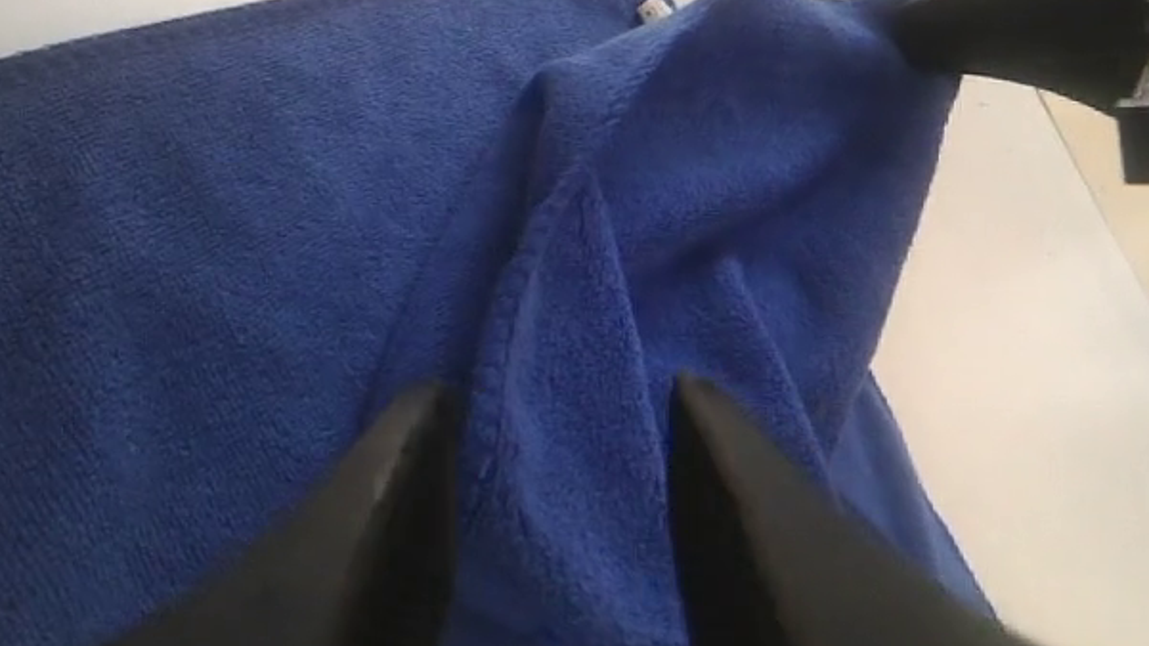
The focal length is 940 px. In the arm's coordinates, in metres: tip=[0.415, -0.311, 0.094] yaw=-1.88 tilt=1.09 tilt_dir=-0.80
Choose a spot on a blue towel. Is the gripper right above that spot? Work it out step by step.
Blue towel: at (230, 224)
Going straight down, the gripper lands at: (297, 530)
Error right in the picture ≈ -0.022 m
Error up in the picture ≈ 0.052 m
Picture right, in the arm's axes = (cos(yaw), sin(yaw)) = (cos(-1.88), sin(-1.88)) = (-0.304, -0.953)
Picture up, in the arm's axes = (-sin(yaw), cos(yaw)) = (0.953, -0.304)
Move = error right × picture right + error up × picture up = -0.022 × (-0.304, -0.953) + 0.052 × (0.953, -0.304) = (0.056, 0.005) m
Goal = tip + move = (0.415, -0.311) + (0.056, 0.005) = (0.471, -0.306) m
Distance to move = √(0.056² + 0.005²) = 0.056 m
Lined up (within 0.02 m)? 0.056 ≥ 0.02, so no
